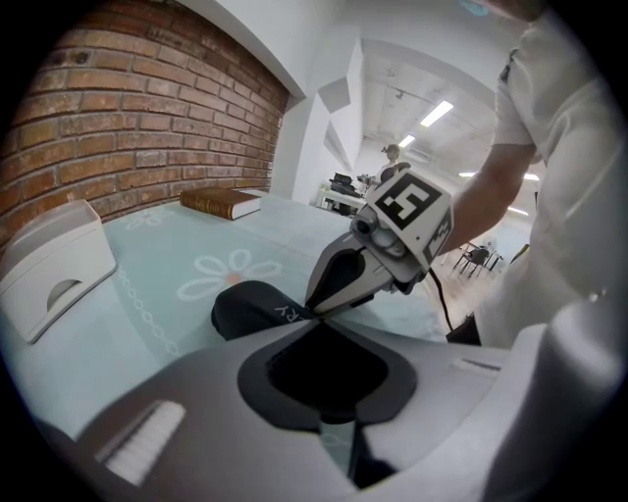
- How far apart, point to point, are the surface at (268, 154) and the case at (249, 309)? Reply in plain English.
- ~1023 millimetres
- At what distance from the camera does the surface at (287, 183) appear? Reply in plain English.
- The depth is 974 millimetres.
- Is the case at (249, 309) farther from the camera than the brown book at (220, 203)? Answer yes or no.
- No.
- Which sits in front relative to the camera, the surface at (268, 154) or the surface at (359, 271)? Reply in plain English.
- I'd say the surface at (359, 271).
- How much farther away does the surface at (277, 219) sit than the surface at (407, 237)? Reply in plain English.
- By about 334 millimetres.
